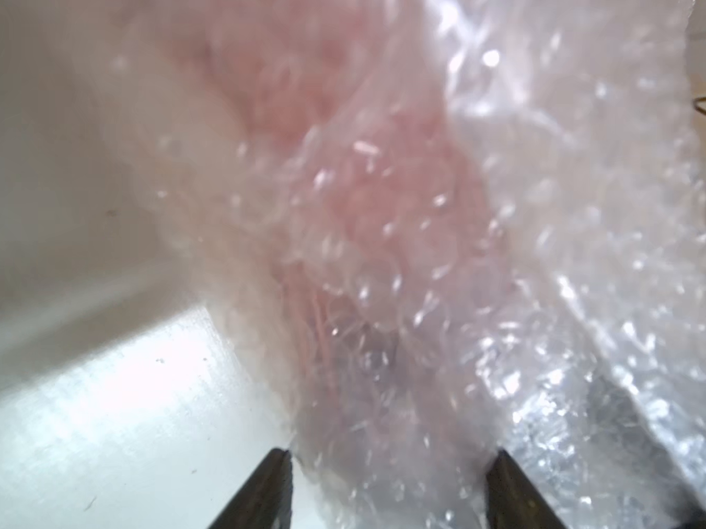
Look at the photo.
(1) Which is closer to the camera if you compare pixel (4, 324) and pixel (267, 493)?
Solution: pixel (267, 493)
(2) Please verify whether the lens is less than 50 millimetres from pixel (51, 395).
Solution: No
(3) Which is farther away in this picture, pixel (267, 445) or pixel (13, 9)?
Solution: pixel (267, 445)
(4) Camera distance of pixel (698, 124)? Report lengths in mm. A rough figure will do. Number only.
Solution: 417
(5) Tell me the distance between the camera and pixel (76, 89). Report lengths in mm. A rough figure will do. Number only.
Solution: 96
